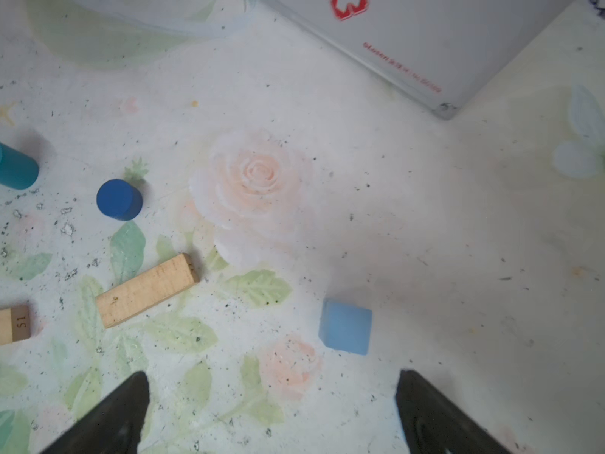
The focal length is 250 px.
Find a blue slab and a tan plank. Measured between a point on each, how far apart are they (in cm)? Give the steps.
Blue slab: at (345, 328), depth ≈ 17.7 cm
Tan plank: at (171, 278), depth ≈ 19.8 cm
Gap in the image plane ≈ 13.3 cm
Depth gap = 19.8 - 17.7 = 2.1 cm
Straight-line distance = √(gap in the image plane² + depth gap²) = √(13.3² + 2.1²) = 13.5 cm
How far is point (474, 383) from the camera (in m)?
0.199
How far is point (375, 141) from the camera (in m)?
0.227
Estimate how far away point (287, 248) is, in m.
0.214
